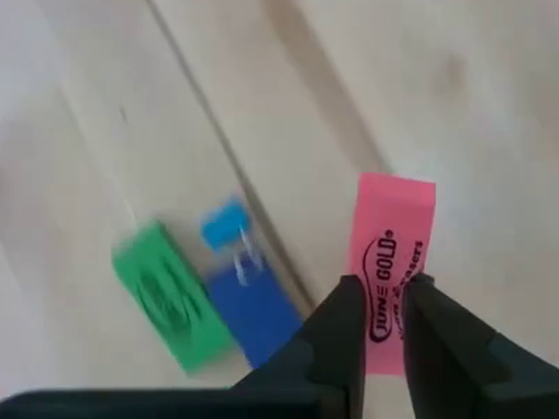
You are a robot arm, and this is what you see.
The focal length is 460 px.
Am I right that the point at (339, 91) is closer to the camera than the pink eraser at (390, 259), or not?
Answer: no
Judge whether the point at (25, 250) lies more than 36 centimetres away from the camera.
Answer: no
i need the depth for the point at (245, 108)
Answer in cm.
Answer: approx. 15.9 centimetres
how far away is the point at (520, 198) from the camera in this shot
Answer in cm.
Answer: approx. 13.8 centimetres
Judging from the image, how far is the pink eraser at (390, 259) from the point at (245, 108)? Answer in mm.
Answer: approx. 83 millimetres
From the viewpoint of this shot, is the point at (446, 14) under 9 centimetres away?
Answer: no
